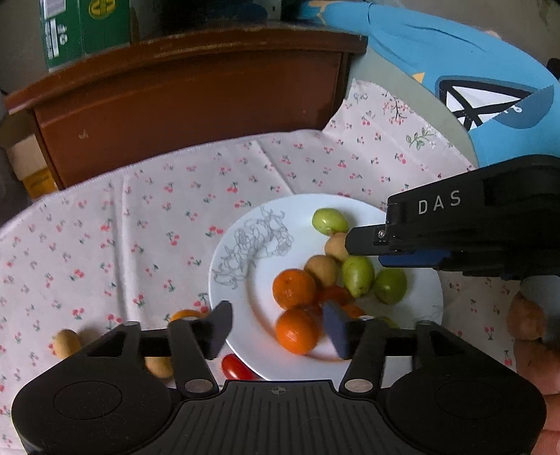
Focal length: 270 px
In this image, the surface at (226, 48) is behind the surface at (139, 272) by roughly 39 millimeters.
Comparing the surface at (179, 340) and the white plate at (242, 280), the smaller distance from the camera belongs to the surface at (179, 340).
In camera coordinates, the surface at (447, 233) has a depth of 91 millimeters.
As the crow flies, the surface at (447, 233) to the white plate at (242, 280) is 166 millimeters.
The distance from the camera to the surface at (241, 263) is 231 millimeters.
